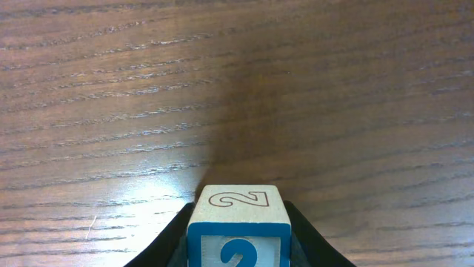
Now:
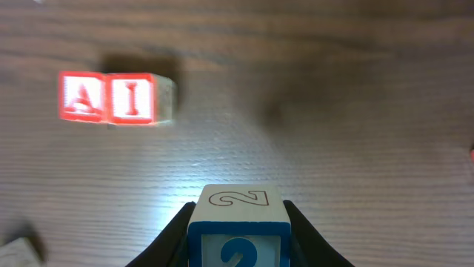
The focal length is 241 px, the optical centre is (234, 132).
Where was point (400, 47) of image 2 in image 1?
out of view
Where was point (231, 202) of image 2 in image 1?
moved
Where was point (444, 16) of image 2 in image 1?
out of view
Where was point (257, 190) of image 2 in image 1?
moved
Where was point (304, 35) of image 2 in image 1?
out of view
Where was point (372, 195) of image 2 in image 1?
out of view
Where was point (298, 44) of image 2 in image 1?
out of view
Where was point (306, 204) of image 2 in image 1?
out of view
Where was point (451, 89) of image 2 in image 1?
out of view
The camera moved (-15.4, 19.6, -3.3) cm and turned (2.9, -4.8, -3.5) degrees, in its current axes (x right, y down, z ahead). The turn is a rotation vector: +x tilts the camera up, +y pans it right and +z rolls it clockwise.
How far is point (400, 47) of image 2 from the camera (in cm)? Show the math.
In image 1: out of view, so can't triangulate
Depth ≈ 14.7 cm
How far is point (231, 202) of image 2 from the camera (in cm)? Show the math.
In image 1: it moved, so can't triangulate
Depth ≈ 7.8 cm
